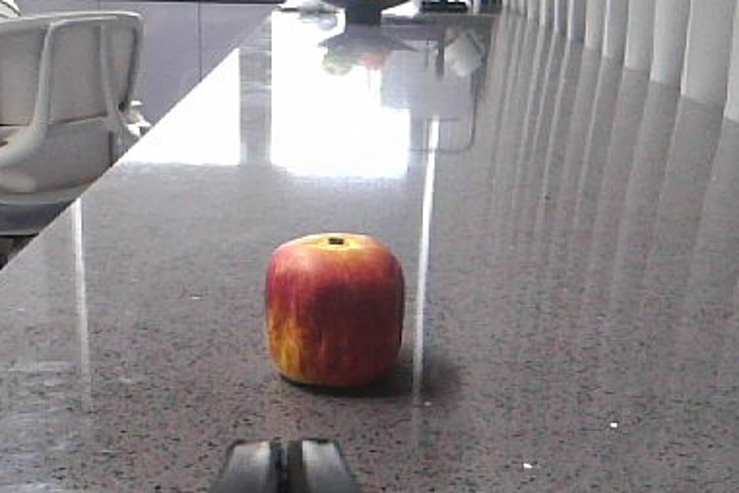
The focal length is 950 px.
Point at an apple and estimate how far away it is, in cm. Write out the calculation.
Pixel: (332, 282)
Edges: (334, 233), (334, 387)
Size in pixels = 387 - 233 = 154 px
True size ~ 7.2 cm
Distance = focal length * true size / size in pixels = 950 * 7.2 / 154 = 44.4 cm
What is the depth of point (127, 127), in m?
2.338
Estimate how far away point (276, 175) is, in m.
0.846
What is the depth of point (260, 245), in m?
0.652
